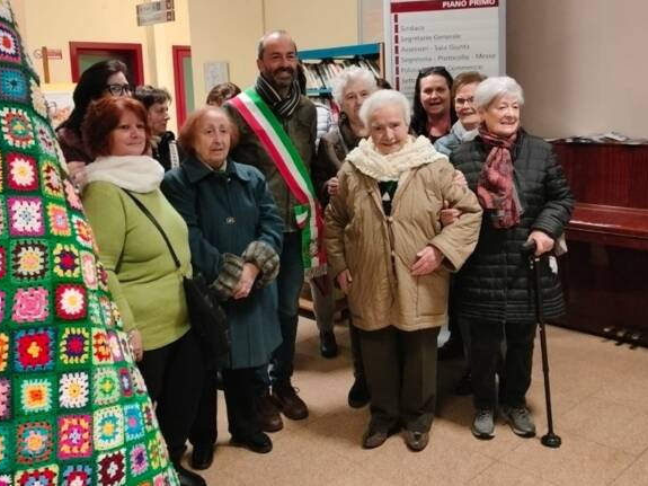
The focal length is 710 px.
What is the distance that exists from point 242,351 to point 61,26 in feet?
21.5

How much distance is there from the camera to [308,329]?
423 cm

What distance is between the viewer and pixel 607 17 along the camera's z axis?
3.94 meters

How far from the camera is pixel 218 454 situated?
2.64m

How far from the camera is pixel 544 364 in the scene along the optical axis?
2.59m

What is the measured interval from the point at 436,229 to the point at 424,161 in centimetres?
25

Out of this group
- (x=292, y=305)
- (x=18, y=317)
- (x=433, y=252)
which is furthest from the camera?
(x=292, y=305)

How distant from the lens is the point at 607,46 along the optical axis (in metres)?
3.97

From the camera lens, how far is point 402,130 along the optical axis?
8.19ft

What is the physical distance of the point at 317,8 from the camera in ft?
18.7

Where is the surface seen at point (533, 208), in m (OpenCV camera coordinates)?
(0.75, -0.13, 2.54)

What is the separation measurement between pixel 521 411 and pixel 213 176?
148 cm

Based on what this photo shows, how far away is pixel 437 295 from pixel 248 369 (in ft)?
2.41

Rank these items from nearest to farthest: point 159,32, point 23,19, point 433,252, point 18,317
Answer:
point 18,317 → point 433,252 → point 23,19 → point 159,32

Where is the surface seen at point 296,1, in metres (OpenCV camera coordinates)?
(-0.22, -2.00, 5.87)

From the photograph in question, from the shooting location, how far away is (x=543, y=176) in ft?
8.30

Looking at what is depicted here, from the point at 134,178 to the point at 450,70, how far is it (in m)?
2.70

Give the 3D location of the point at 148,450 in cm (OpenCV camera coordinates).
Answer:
(-32, 37, 127)

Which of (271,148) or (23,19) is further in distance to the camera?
(23,19)

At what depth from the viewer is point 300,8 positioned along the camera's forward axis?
5853 mm

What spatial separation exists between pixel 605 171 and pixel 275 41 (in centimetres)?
202

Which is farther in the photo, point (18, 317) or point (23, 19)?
point (23, 19)

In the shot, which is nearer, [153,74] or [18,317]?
[18,317]
